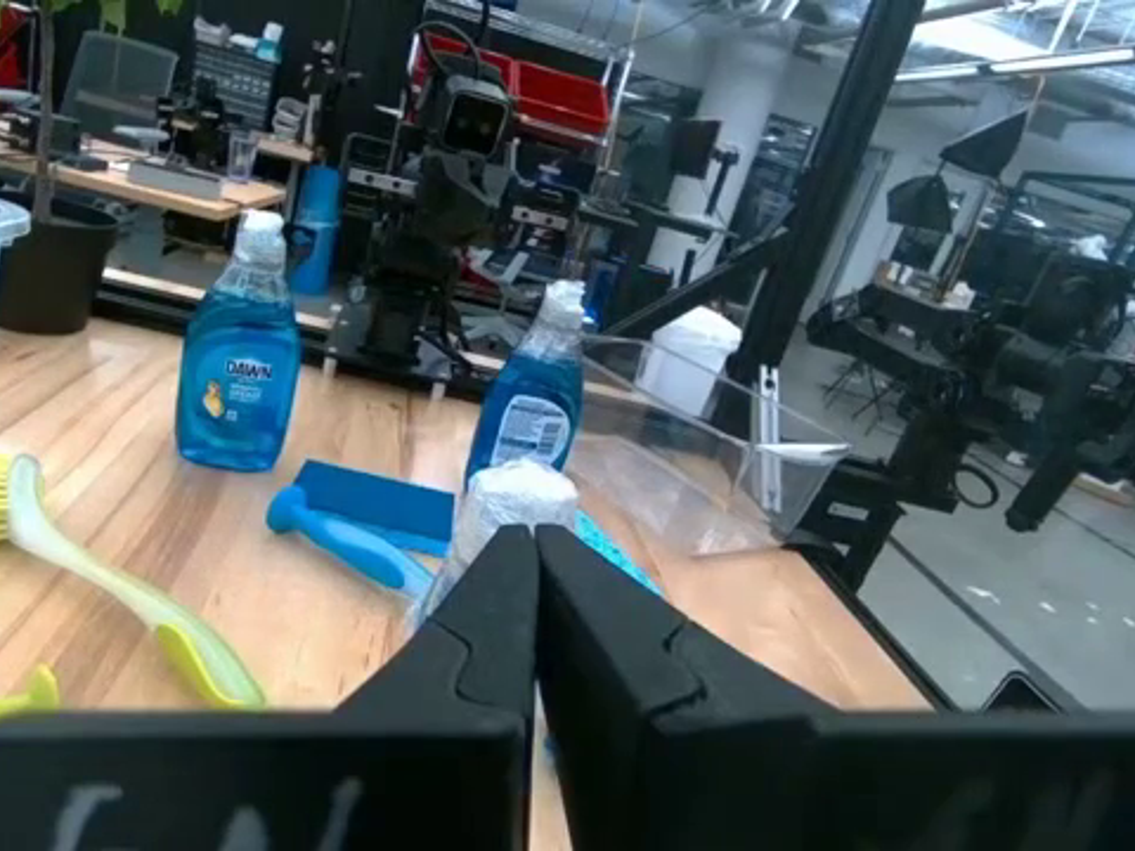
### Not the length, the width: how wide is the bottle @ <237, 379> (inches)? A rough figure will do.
Close to 3in.

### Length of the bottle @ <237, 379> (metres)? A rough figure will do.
My estimate is 0.17m.

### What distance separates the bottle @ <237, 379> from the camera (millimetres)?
Estimated at 486mm.

